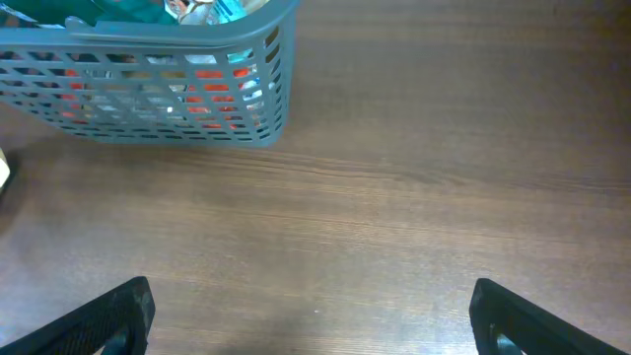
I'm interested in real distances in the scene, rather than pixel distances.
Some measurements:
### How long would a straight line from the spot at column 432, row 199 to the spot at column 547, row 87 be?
~11.6 in

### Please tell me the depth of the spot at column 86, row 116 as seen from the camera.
~16.0 in

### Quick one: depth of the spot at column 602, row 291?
~16.6 in

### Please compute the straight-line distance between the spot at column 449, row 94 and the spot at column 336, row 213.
~11.1 in

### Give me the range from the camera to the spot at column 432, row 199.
~18.6 in

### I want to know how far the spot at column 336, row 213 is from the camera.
~18.5 in

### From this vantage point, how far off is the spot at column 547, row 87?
~21.1 in

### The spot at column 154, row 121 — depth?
~16.4 in

